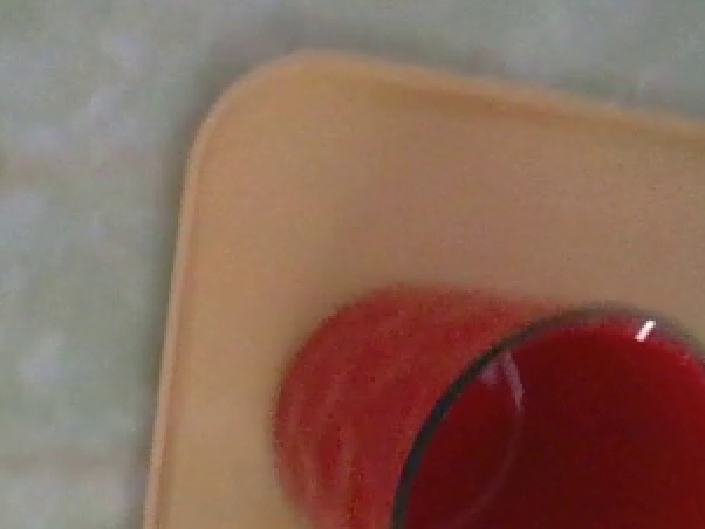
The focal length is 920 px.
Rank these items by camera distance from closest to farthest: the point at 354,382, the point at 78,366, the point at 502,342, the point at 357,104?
the point at 502,342, the point at 354,382, the point at 78,366, the point at 357,104

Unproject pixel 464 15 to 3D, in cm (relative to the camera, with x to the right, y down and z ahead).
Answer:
(3.1, -7.1, 27.6)

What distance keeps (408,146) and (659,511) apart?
0.116m

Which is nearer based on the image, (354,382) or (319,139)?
(354,382)

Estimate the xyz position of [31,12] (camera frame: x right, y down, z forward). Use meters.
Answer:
(-0.081, -0.064, 0.228)

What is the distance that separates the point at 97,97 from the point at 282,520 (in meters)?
0.129

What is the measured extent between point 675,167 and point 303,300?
0.128 meters

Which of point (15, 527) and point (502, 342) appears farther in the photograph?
point (15, 527)

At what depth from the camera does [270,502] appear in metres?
0.260

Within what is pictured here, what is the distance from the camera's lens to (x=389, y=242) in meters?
0.267

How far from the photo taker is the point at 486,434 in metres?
0.270

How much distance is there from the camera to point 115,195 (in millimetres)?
239

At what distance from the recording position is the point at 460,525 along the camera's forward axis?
26.5cm

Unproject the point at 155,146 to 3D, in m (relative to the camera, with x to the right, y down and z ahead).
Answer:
(-0.052, -0.031, 0.243)

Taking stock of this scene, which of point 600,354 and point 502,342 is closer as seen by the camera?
point 502,342

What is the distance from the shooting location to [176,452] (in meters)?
0.248

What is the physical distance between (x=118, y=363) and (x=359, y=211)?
79 millimetres

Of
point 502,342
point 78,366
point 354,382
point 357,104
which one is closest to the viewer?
point 502,342

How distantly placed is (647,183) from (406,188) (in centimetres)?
8.2

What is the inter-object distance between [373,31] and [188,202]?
2.97 inches

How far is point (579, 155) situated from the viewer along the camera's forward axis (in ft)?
0.951

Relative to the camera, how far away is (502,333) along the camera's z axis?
0.612 ft

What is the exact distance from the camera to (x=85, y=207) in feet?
0.775
